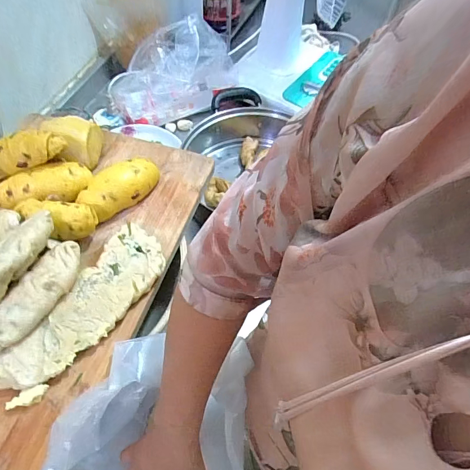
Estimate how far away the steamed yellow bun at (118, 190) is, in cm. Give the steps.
Endpoints: (79, 204), (152, 162)
True span ≈ 11.1 cm
Span in the image = √((152 − 79)² + (204 − 162)²) = 84 px
Focal length ≈ 360 px
Depth = focal length × true span / span in the image = 360 × 11.1 / 84 = 47.6 cm
